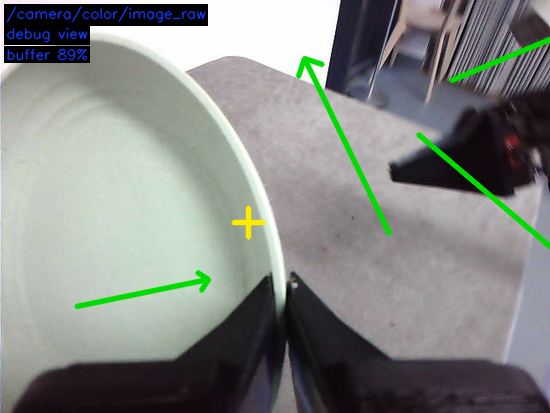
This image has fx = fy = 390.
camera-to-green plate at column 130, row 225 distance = 17.2 cm
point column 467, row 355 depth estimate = 46.0 cm
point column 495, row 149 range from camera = 29.7 cm
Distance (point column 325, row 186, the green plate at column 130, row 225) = 51.8 cm
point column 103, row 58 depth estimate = 15.3 cm
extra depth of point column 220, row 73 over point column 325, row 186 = 28.8 cm
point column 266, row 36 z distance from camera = 116.6 cm
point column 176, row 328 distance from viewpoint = 16.7 cm
